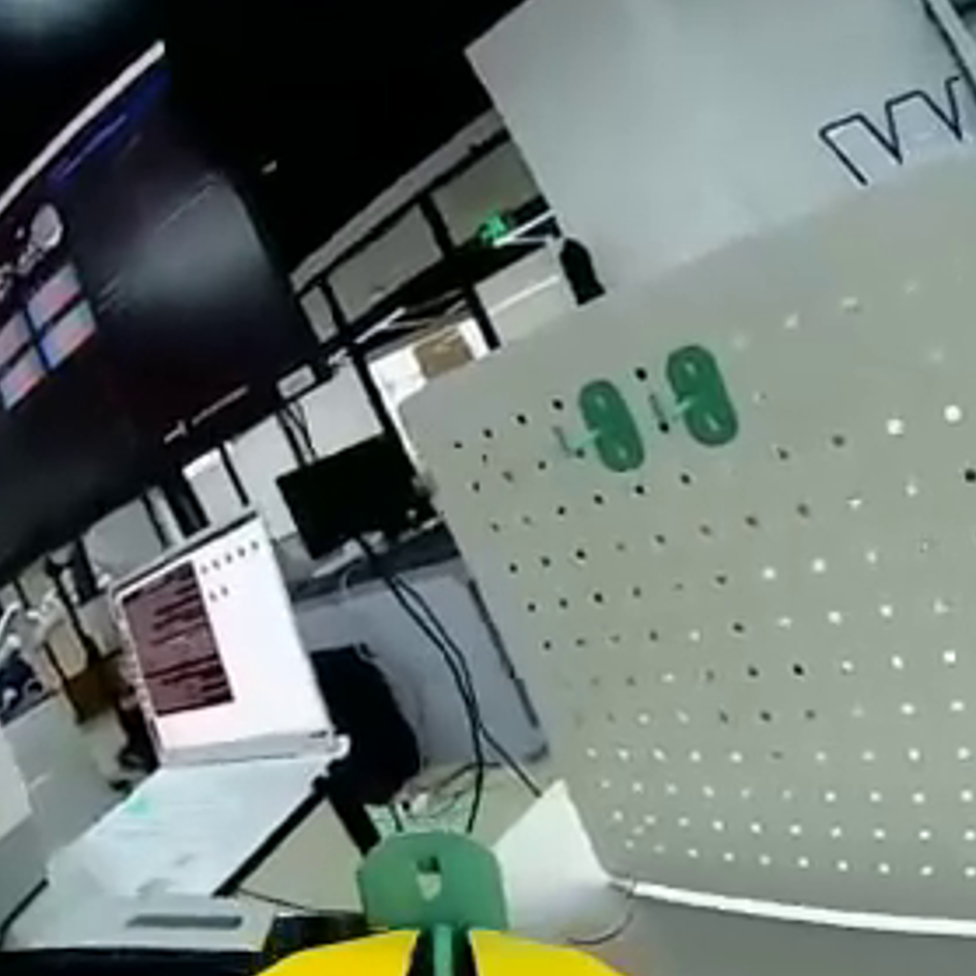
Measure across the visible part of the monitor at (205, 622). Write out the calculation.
Actual span ~ 23.5 cm
Opposite edges: (181, 546), (248, 752)
Apparent span = sqrt((248 - 181)**2 + (752 - 546)**2) = 217 px
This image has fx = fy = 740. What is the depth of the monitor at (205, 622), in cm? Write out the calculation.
Distance from the camera = focal length * actual span / apparent span = 740 * 23.5 / 217 = 80.1 cm
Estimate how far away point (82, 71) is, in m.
1.928
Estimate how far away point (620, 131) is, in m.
2.446
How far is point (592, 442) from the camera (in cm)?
35.2
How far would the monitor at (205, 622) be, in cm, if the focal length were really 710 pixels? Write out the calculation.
Distance from the camera = focal length * actual span / apparent span = 710 * 23.5 / 217 = 76.9 cm
